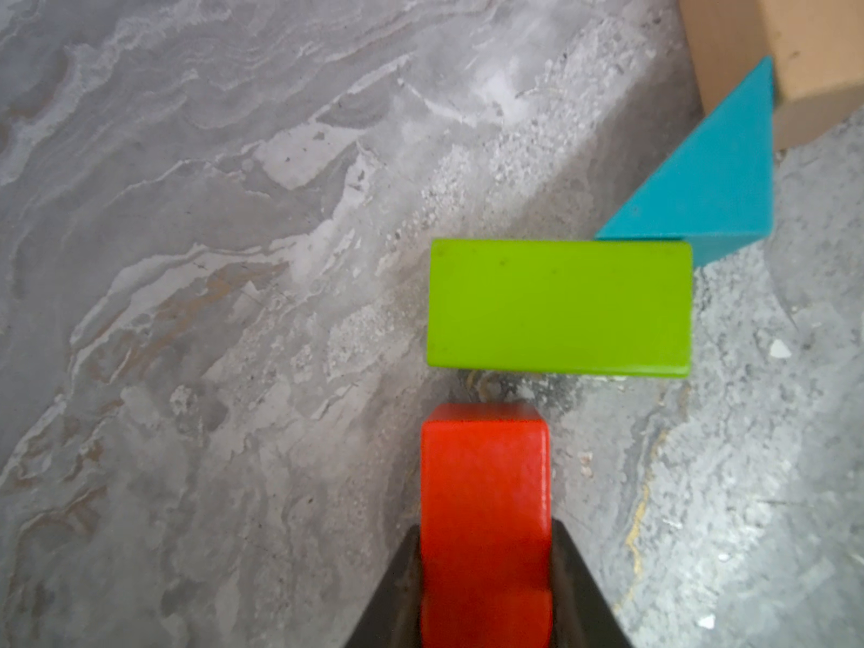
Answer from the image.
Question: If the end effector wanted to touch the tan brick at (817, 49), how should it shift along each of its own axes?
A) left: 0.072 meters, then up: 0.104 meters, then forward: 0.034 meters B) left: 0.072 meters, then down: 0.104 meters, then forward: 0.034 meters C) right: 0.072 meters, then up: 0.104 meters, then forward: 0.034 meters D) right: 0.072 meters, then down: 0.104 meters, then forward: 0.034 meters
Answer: C

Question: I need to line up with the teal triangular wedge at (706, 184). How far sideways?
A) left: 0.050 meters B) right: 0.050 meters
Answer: B

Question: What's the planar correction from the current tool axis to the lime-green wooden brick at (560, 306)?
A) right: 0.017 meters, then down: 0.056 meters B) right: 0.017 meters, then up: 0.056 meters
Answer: B

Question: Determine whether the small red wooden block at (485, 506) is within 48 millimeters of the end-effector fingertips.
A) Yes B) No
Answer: A

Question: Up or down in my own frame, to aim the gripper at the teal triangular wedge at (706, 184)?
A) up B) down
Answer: A

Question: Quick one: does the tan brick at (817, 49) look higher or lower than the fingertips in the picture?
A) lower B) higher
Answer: B

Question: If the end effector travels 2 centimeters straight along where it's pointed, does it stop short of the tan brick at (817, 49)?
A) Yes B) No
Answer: A

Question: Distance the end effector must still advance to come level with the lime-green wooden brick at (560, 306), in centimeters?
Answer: 1.3 centimeters.

